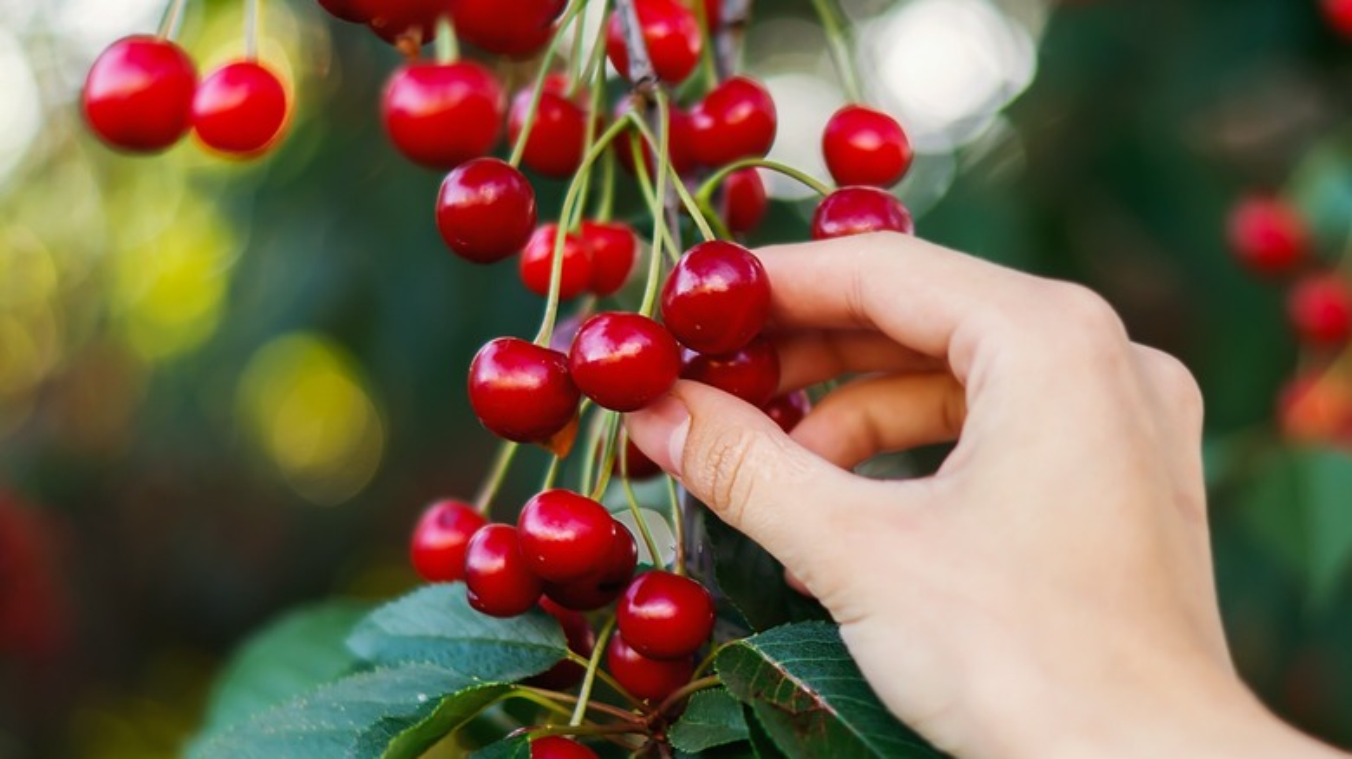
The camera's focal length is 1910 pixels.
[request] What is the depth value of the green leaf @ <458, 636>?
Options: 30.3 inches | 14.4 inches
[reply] 14.4 inches
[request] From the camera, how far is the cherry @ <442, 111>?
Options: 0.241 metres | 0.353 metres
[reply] 0.353 metres
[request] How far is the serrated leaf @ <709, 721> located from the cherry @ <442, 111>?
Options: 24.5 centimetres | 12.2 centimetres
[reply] 12.2 centimetres
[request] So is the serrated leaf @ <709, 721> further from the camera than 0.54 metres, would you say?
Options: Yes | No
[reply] No
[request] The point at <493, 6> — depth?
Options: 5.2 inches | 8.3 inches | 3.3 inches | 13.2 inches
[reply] 13.2 inches
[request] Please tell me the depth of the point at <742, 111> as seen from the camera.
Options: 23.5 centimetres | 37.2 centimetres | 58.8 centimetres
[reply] 37.2 centimetres
